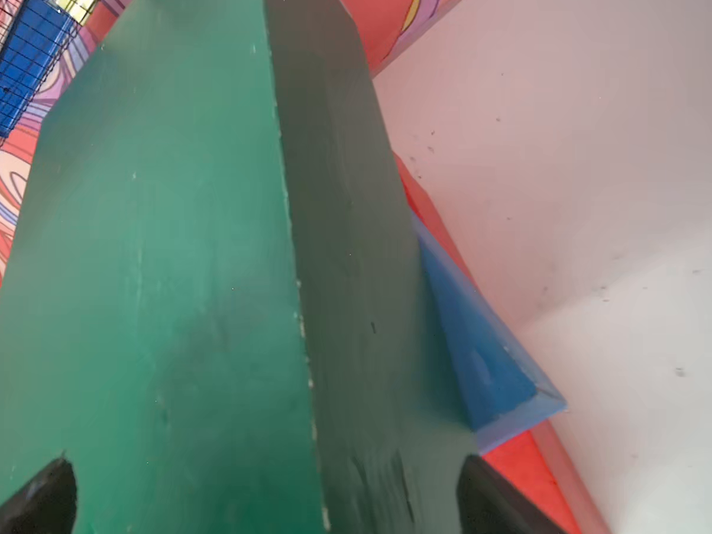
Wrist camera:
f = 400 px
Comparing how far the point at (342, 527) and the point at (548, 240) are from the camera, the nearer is the point at (342, 527).
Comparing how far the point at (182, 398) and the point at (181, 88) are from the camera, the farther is the point at (181, 88).
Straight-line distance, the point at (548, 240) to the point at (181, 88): 370 millimeters.
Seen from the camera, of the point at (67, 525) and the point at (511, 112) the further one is the point at (511, 112).
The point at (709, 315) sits 362 millimeters from the camera.
